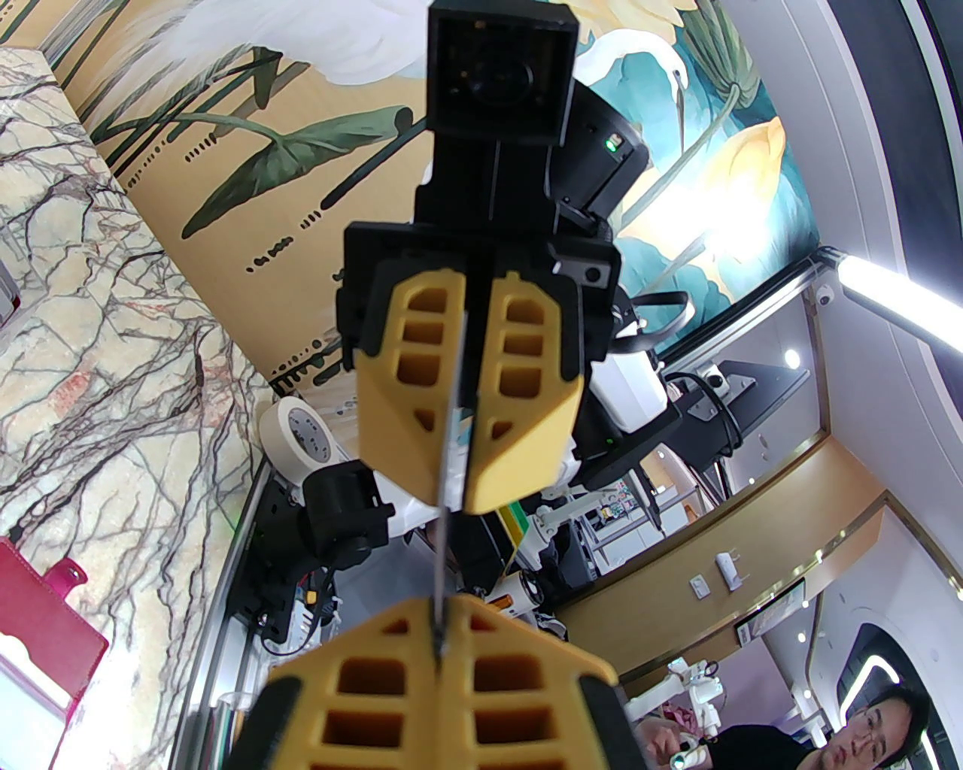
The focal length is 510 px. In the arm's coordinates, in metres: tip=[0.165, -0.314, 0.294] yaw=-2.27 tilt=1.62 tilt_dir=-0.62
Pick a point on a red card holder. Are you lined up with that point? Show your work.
Red card holder: at (62, 643)
Going straight down, the gripper lands at: (19, 716)
Gap right in the picture ≈ 0.002 m
Gap up in the picture ≈ 0.069 m
Picture right, in the arm's axes = (cos(yaw), sin(yaw)) = (cos(-2.27), sin(-2.27)) = (-0.644, -0.765)
Picture up, in the arm's axes = (-sin(yaw), cos(yaw)) = (0.765, -0.644)
Move = gap right * picture right + gap up * picture up = 0.002 * (-0.644, -0.765) + 0.069 * (0.765, -0.644) = (0.051, -0.046) m
New position = tip + move = (0.165, -0.314) + (0.051, -0.046) = (0.216, -0.360) m
Distance to move = sqrt(0.051^2 + (-0.046)^2) = 0.069 m
Lined up (within 0.02 m)? 0.069 >= 0.02, so no
